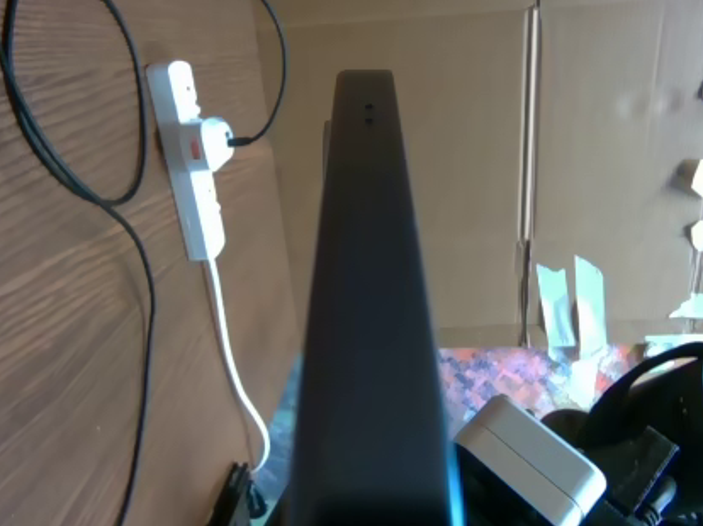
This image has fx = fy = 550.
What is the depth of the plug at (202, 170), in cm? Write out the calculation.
Actual size ≈ 20.4 cm
Endpoints: (180, 61), (219, 252)
Size in pixels = √((219 − 180)² + (252 − 61)²) = 195 px
Distance = focal length × actual size / size in pixels = 550 × 20.4 / 195 = 57.5 cm
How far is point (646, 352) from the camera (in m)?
1.062
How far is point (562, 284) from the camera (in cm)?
101.9
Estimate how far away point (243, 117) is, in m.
0.809
